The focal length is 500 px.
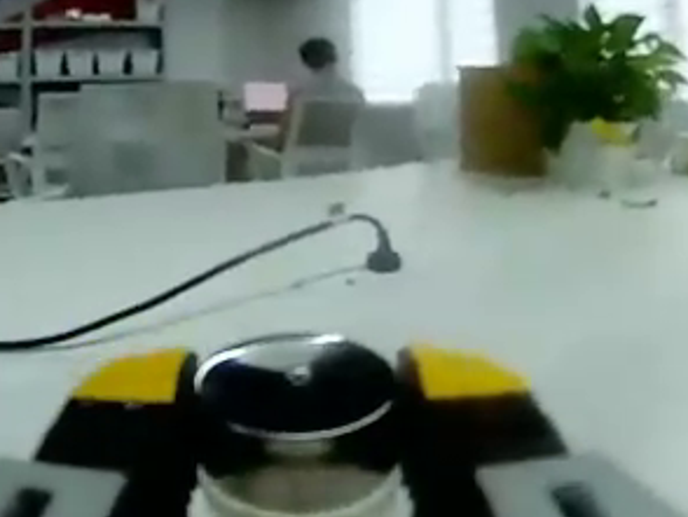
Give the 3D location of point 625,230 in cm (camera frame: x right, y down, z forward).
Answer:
(37.8, -1.6, 58.3)

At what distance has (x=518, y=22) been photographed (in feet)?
8.90

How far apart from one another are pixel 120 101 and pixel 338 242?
3.269 ft

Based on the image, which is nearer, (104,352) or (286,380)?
(286,380)

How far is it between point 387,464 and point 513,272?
0.41m

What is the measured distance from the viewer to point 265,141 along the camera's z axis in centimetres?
290.6

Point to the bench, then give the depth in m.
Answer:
(569,284), 0.432 m

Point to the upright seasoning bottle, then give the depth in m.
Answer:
[296,483], 0.099 m

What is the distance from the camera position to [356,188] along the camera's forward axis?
96.6 centimetres

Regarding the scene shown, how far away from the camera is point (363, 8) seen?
3962 millimetres

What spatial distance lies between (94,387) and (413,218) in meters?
0.63

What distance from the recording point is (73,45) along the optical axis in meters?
3.99

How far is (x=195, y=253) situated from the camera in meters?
0.55

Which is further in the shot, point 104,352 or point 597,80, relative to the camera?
point 597,80

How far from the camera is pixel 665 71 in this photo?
816 millimetres

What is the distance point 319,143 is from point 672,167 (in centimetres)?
181.9

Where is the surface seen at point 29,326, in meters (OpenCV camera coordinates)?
(-0.244, 0.068, 0.331)

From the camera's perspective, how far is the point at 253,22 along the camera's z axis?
16.411 feet

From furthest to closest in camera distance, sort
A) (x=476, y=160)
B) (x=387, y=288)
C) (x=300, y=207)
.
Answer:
(x=476, y=160), (x=300, y=207), (x=387, y=288)
